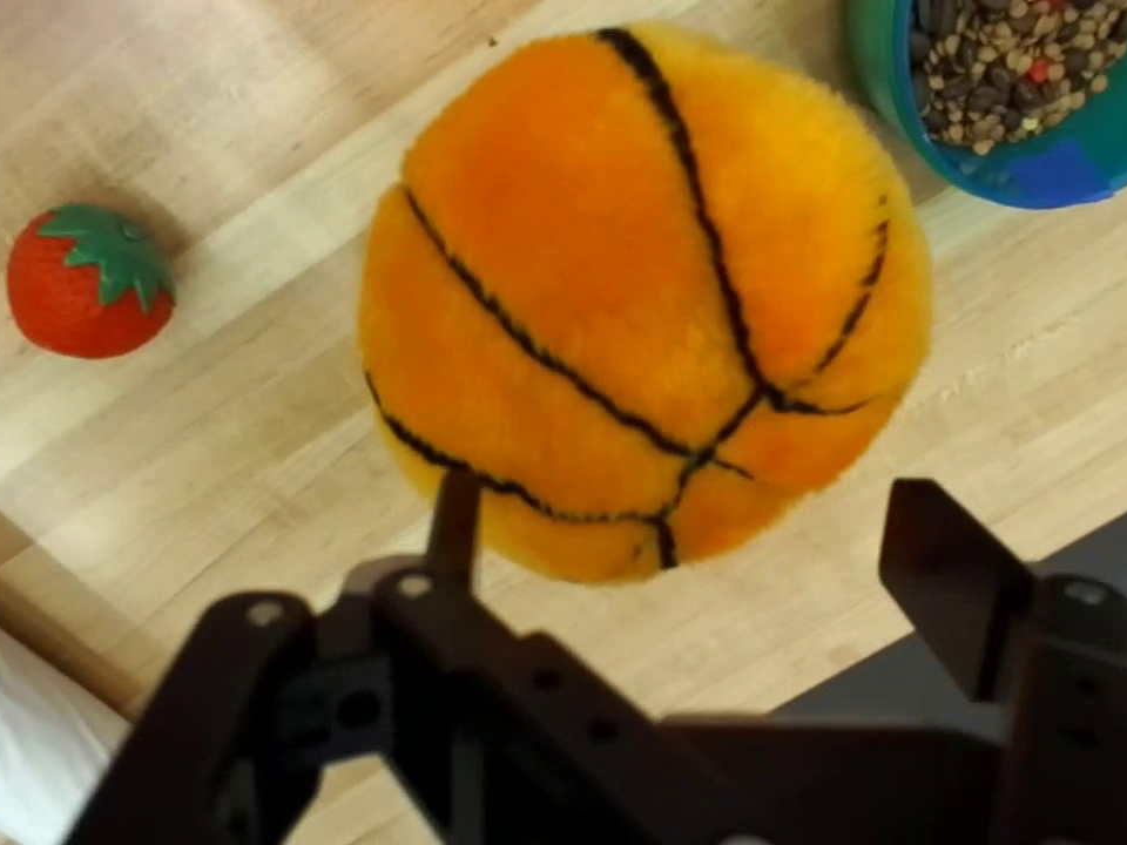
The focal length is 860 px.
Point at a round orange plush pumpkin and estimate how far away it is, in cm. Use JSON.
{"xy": [578, 282], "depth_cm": 16.0}
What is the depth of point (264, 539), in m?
0.33
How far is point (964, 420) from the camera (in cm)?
35.2
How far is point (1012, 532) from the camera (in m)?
0.39
